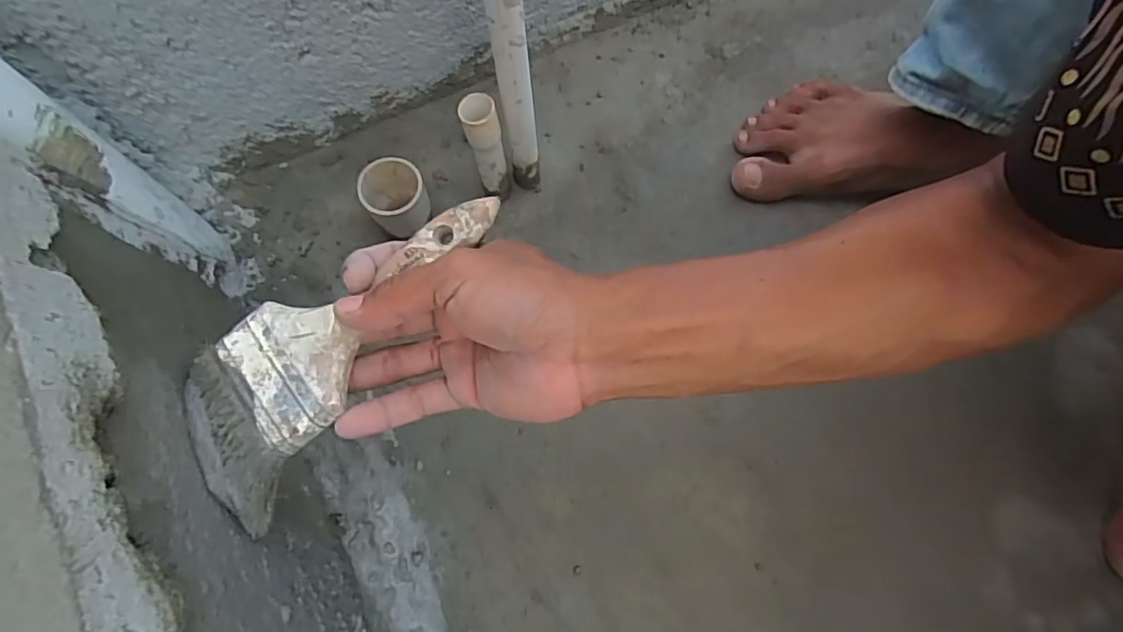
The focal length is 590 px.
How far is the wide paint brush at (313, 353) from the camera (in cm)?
29.9
